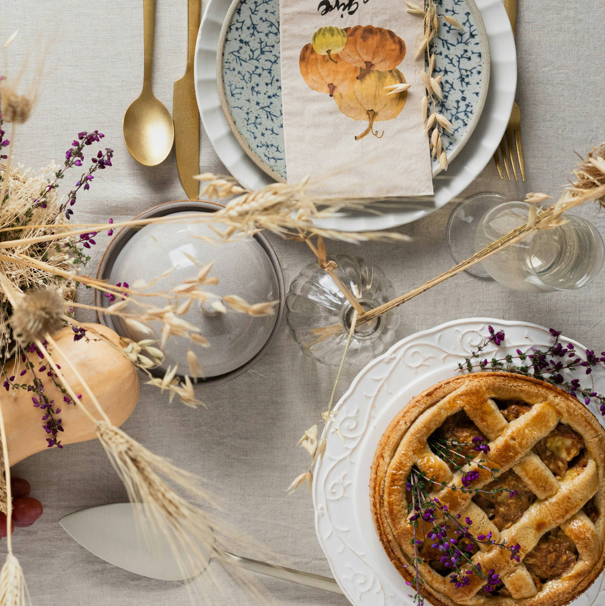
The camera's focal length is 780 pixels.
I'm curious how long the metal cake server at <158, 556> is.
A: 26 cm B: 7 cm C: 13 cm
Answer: A
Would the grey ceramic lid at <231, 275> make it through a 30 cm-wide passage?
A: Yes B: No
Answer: A
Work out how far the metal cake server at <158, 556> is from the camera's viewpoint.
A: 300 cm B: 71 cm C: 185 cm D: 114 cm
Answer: B
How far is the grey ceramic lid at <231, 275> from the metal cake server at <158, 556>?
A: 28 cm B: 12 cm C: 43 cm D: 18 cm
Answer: A
